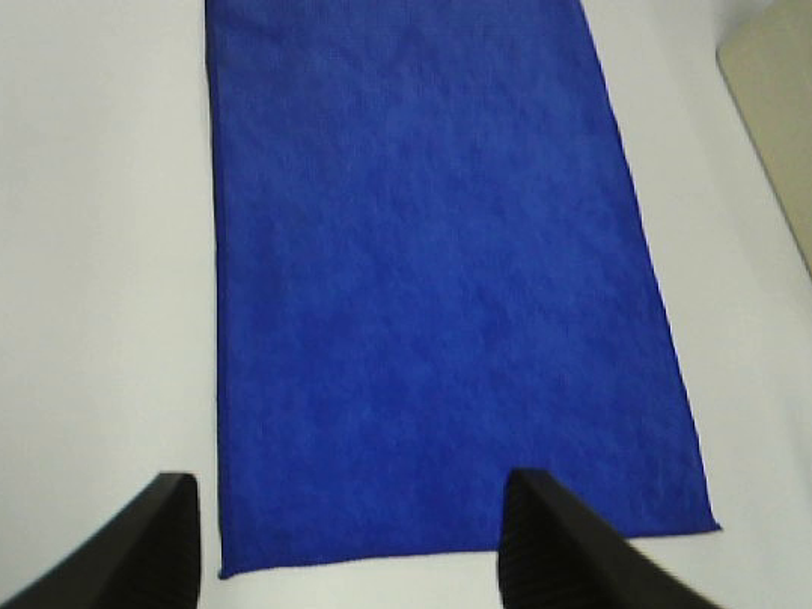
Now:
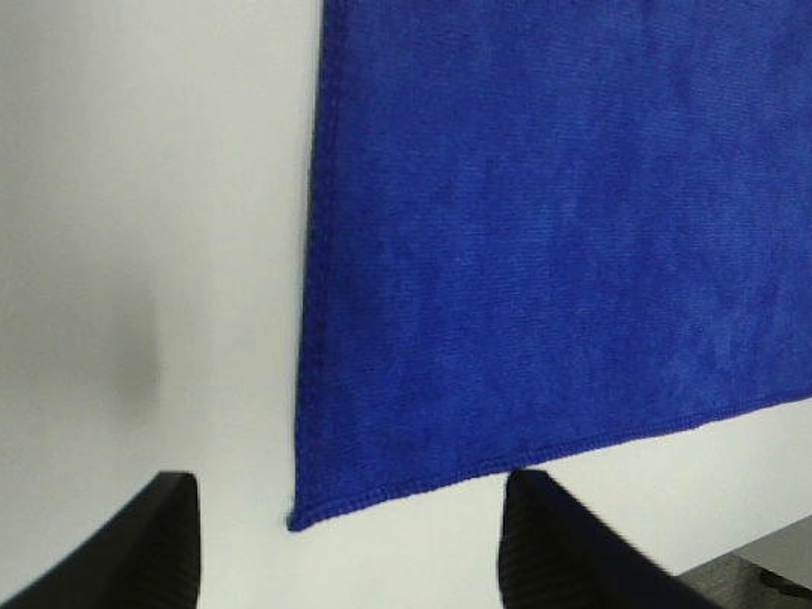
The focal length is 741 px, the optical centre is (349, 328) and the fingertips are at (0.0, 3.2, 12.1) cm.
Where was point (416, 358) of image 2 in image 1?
[286, 485]
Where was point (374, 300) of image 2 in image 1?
[255, 455]
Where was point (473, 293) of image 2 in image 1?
[315, 452]
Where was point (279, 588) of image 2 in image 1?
out of view
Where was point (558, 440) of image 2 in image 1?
[395, 544]
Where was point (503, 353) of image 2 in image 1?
[343, 487]
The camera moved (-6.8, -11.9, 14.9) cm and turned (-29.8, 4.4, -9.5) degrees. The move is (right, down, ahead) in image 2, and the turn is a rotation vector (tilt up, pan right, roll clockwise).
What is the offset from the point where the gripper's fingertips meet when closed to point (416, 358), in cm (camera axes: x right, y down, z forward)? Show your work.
Same point in image 1: (286, 485)
Lens distortion: small
With the camera's turn undone = (286, 485) rotated by (29.8, -4.4, 9.5) degrees = (231, 72)
Disparity in y = 72 - 358 = -286 px
Pixels from centre = 72 - 328 = -256 px
Depth = (focal length * move down - pixels from centre * move ahead) / disparity = (741 * (-11.9) - (-256) * 14.9) / (-286) = (-8817.9 - (-3814.4)) / (-286) = -5003.5 / (-286) = 17.5 cm
Right of the camera = (x - centre x) * depth / focal length = (416 - 349) * 17.5 / 741 = 1.6 cm
Down from the camera = (y - centre y) * depth / focal length = (358 - 328) * 17.5 / 741 = 0.7 cm
Offset = (right, down, depth) - fingertips = (1.6, 0.7, 17.5) - (0.0, 3.2, 12.1) = (1.6, -2.5, 5.4) cm
Between the fingers? no
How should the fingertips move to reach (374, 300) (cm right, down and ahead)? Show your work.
Same point in image 1: (255, 455)
Lens distortion: small
With the camera's turn undone = (255, 455) rotated by (29.8, -4.4, 9.5) degrees = (201, 33)
Disparity in y = 33 - 300 = -267 px
Pixels from centre = 33 - 328 = -295 px
Depth = (focal length * move down - pixels from centre * move ahead) / disparity = (741 * (-11.9) - (-295) * 14.9) / (-267) = (-8817.9 - (-4395.5)) / (-267) = -4422.4 / (-267) = 16.6 cm
Right of the camera = (x - centre x) * depth / focal length = (374 - 349) * 16.6 / 741 = 0.6 cm
Down from the camera = (y - centre y) * depth / focal length = (300 - 328) * 16.6 / 741 = -0.6 cm
Offset = (right, down, depth) - fingertips = (0.6, -0.6, 16.6) - (0.0, 3.2, 12.1) = (0.6, -3.8, 4.5) cm
Between the fingers? no
